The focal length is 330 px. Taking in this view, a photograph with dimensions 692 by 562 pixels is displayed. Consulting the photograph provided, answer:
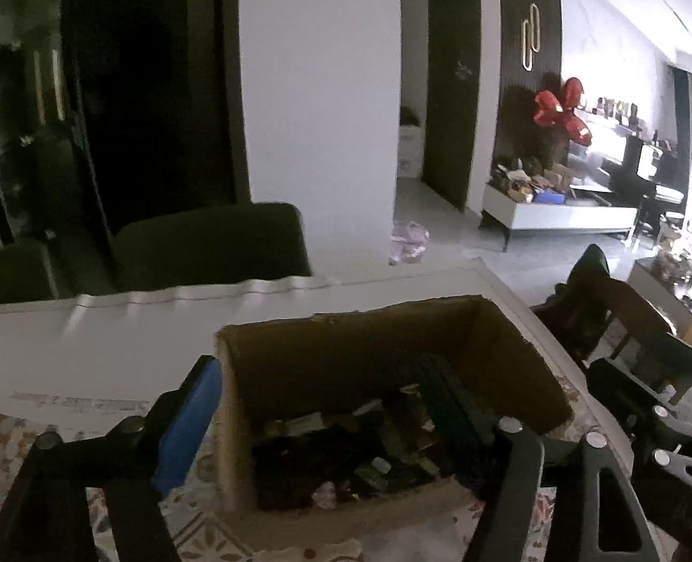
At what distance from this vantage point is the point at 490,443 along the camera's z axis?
2.79 inches

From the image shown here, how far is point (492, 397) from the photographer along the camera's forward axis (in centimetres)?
27.1

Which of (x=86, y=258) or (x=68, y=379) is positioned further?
(x=86, y=258)

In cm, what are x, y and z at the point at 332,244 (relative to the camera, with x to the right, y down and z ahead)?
(-5.8, -16.2, 143.7)

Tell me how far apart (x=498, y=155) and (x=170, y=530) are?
264.2cm

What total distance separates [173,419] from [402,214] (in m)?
2.69

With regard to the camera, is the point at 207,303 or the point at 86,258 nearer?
the point at 207,303

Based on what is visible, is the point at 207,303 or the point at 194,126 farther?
the point at 194,126

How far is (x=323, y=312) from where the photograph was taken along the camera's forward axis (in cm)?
49.2

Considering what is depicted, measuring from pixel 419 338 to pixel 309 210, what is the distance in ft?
3.62

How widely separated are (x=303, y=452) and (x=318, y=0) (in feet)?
4.20

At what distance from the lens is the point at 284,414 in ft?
1.00

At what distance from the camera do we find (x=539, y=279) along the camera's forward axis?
190.0 cm

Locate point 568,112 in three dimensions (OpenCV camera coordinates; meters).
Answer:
(1.748, -1.263, 1.836)

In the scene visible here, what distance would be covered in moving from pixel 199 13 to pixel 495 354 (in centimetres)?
142.7

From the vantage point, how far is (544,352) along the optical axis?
0.42 meters

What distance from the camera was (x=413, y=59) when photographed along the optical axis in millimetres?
2956

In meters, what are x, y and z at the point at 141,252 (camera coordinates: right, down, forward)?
(-0.371, -0.050, 0.510)

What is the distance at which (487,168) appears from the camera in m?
2.26

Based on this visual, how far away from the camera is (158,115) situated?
3.476ft

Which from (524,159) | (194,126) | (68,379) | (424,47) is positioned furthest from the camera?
(424,47)

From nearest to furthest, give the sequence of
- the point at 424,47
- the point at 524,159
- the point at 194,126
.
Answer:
the point at 194,126, the point at 524,159, the point at 424,47

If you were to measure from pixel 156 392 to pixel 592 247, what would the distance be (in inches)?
31.08
